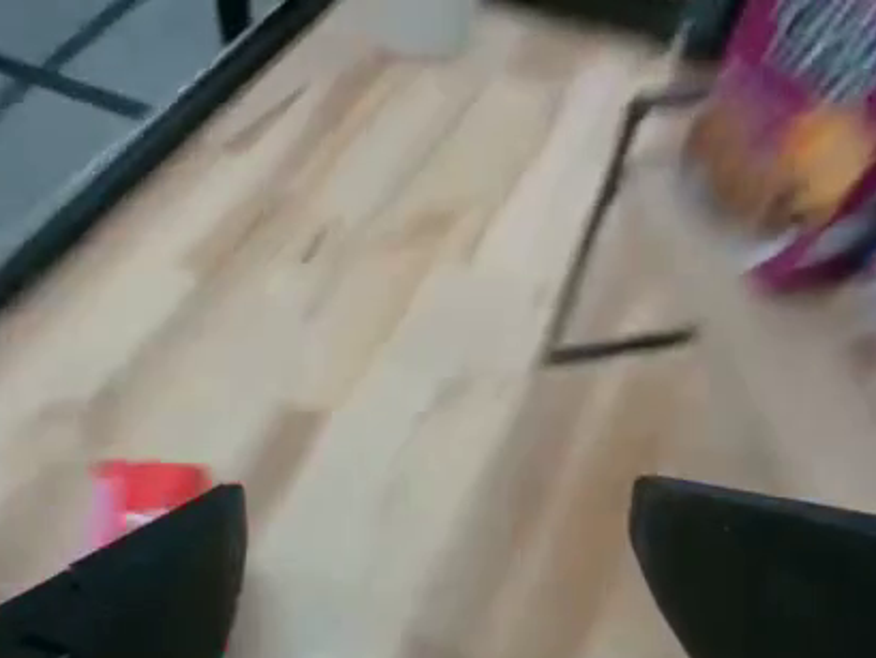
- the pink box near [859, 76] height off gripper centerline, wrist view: 0.074 m up.
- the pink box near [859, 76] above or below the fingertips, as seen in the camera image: Above.
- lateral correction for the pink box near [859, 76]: Right.
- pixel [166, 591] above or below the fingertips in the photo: Below.
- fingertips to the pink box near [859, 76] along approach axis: 0.128 m.
